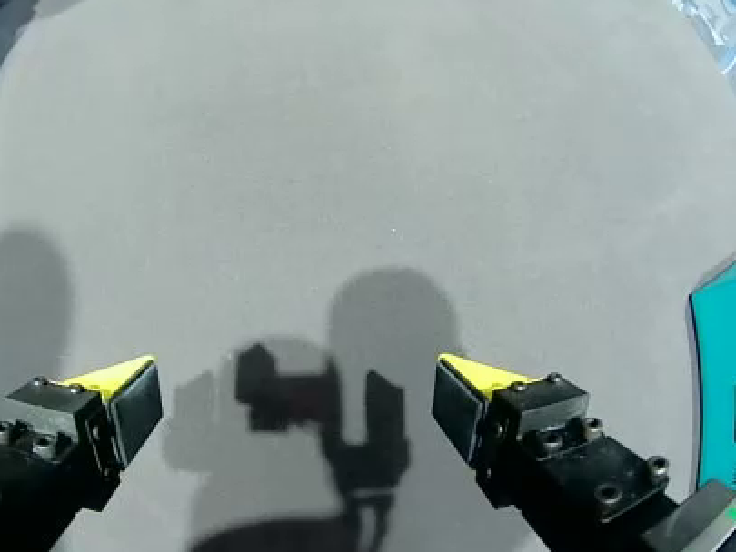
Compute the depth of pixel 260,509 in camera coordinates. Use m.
The camera is 0.189 m from pixel 260,509.
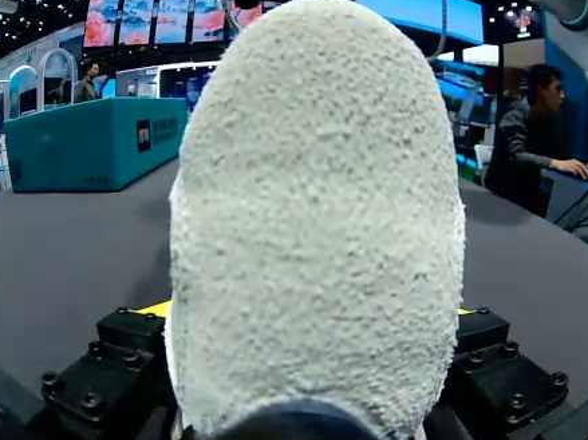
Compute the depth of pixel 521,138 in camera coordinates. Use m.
The camera is 1.019 m from pixel 521,138.
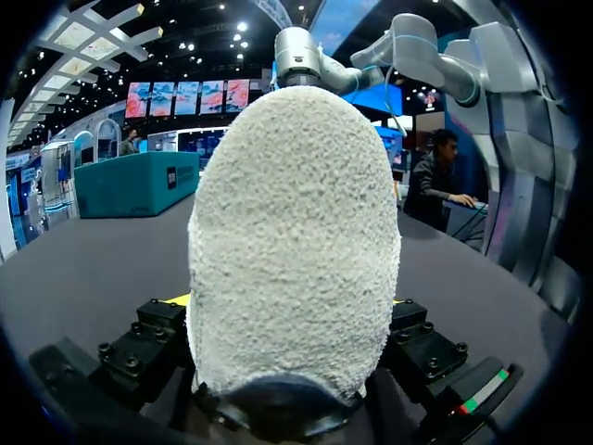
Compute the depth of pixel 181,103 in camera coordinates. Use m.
The camera is 3.901 m from pixel 181,103.
